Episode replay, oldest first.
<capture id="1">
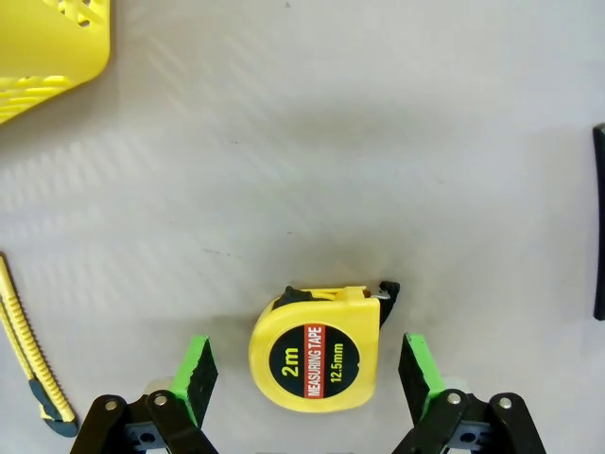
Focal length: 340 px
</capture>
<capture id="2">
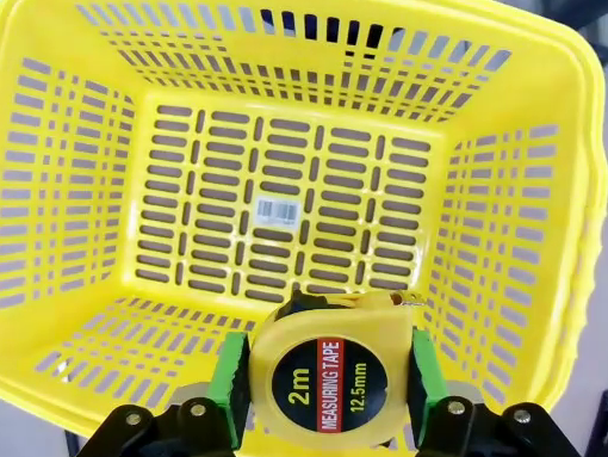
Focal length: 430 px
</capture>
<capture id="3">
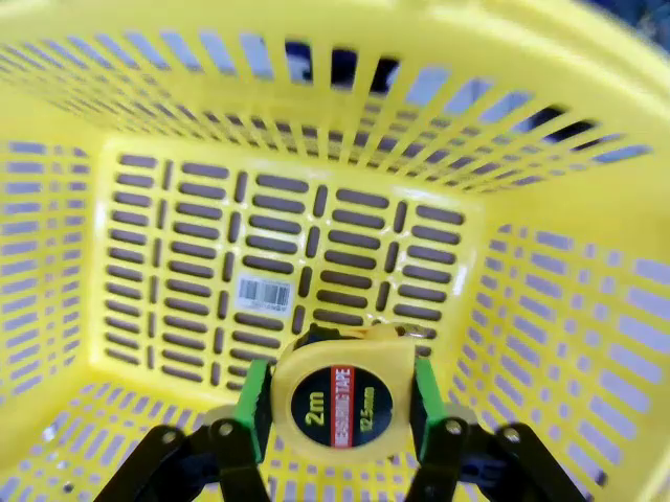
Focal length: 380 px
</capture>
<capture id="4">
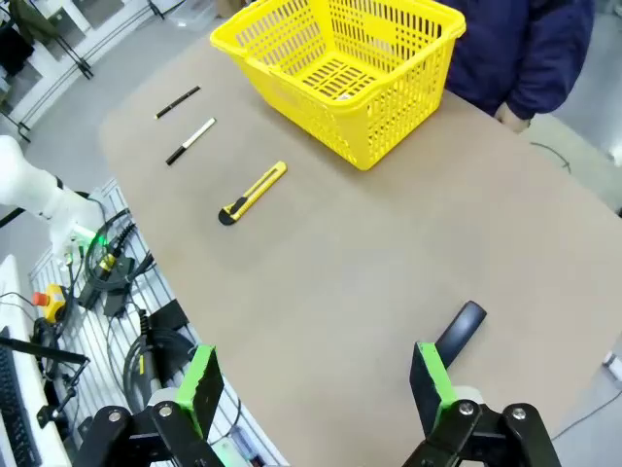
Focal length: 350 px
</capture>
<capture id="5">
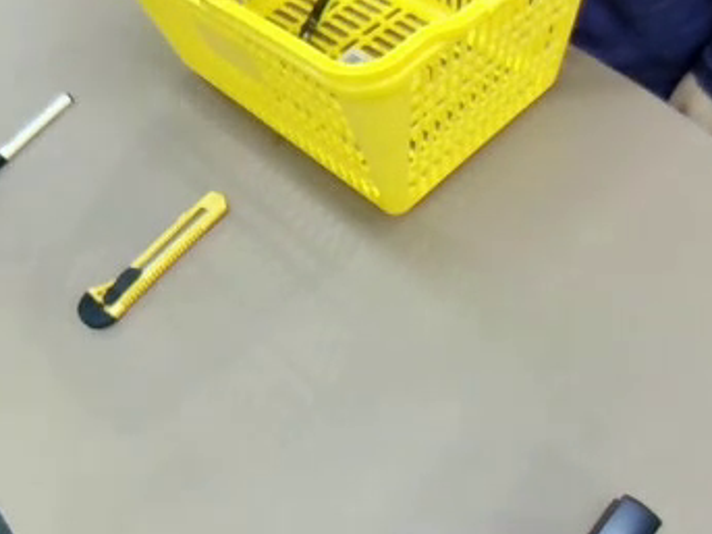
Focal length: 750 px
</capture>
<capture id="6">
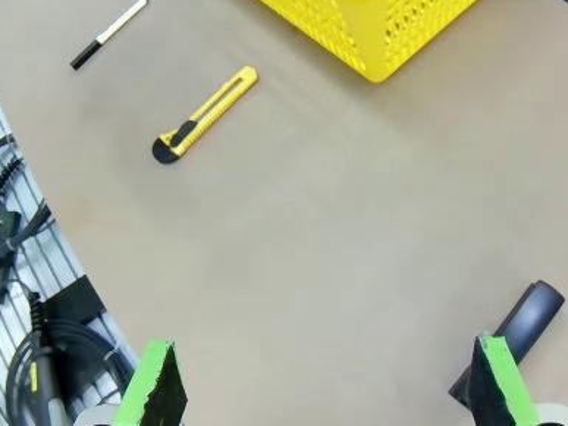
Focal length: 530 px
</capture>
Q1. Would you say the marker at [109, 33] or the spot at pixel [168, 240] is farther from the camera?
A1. The marker at [109, 33].

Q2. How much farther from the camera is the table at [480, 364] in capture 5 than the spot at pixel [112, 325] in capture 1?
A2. 328 mm.

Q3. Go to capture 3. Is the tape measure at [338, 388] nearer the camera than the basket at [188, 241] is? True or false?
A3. True.

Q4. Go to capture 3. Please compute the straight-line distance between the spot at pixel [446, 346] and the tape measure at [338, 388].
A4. Roughly 159 mm.

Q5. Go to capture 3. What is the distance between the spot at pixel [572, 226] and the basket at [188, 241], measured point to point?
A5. Roughly 233 mm.

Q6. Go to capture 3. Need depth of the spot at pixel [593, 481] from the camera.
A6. Roughly 113 mm.

